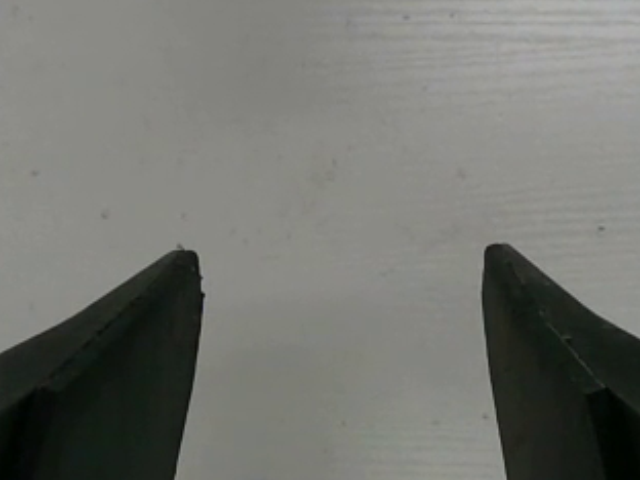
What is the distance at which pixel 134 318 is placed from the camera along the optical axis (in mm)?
111

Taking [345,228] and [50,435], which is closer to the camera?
[50,435]

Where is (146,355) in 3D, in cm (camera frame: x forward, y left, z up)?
(11.6, 2.4, -1.6)

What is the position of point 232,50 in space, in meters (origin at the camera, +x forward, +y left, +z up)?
(0.323, 0.035, 0.076)

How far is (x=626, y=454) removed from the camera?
6.7 centimetres

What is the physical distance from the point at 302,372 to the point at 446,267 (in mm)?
71

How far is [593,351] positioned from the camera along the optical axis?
3.66 inches

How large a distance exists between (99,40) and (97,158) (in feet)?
0.160

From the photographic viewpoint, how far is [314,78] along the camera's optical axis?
319 mm

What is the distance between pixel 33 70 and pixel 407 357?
7.56 inches

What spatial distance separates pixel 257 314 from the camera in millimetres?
331

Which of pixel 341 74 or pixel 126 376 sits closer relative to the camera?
pixel 126 376

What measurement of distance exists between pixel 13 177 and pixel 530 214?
0.692ft

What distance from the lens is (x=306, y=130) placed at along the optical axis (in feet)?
1.054

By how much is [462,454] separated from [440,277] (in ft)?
0.229

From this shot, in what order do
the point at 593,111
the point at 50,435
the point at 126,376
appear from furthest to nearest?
the point at 593,111, the point at 126,376, the point at 50,435

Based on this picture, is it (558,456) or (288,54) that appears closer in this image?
(558,456)

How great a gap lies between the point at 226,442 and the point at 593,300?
0.513 ft

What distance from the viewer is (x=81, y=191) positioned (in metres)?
0.338

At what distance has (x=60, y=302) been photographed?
0.343 m

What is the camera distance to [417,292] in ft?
1.052

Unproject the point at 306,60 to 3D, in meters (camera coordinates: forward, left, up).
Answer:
(0.319, 0.005, 0.071)

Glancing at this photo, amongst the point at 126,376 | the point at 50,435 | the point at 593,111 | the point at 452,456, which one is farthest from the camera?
the point at 452,456
